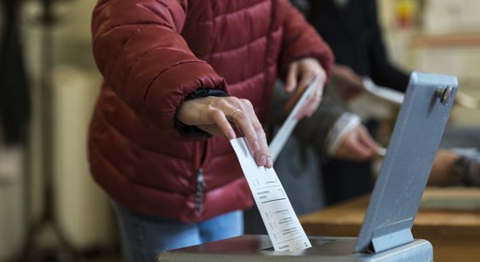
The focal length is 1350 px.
the ballot box lid at [407, 162] range from camera (m): 1.97
camera depth of the ballot paper at [271, 202] (m): 1.97
spatial distance the ballot paper at [271, 202] to the ballot box lid at [407, 162] (m): 0.21
